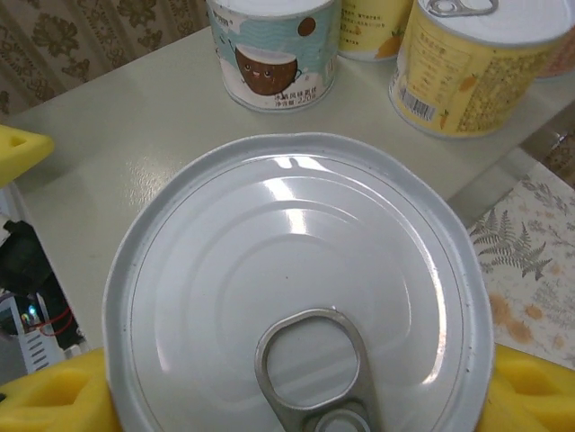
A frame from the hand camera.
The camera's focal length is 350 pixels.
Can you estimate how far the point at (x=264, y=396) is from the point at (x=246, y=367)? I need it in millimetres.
About 6 mm.
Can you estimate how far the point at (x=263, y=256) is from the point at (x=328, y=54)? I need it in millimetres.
About 159 mm.
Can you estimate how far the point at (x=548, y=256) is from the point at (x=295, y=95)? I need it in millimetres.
About 531 mm.
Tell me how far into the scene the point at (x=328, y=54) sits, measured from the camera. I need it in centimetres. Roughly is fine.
About 20 cm.
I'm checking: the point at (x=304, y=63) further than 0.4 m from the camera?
No.
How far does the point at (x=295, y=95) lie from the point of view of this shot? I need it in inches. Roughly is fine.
About 8 in.
